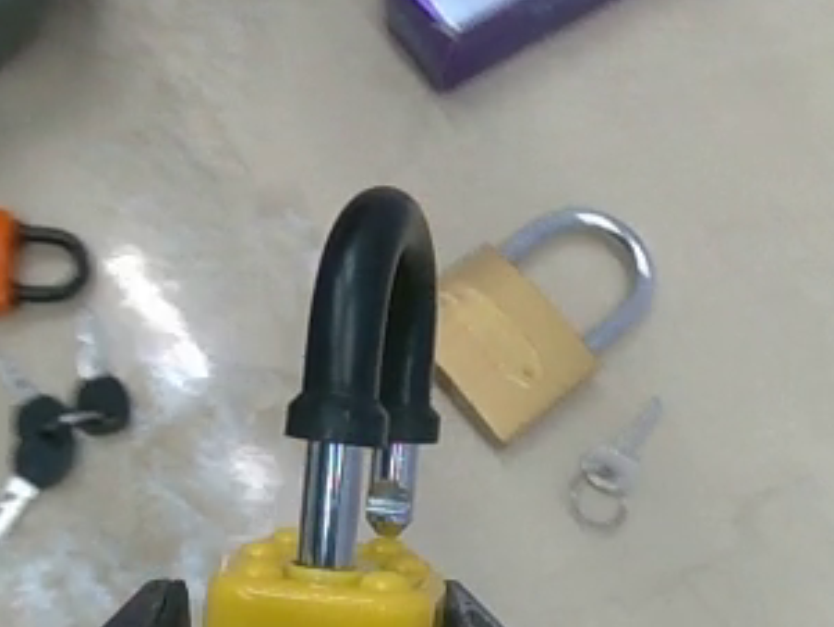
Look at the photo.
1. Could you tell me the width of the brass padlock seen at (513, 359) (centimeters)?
About 6.3 centimeters, judging by the image.
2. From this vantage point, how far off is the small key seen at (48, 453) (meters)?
Around 0.405 meters.
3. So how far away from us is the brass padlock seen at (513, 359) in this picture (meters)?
Roughly 0.409 meters from the viewpoint.
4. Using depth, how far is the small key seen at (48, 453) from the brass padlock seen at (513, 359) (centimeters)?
It comes to 17.7 centimeters.
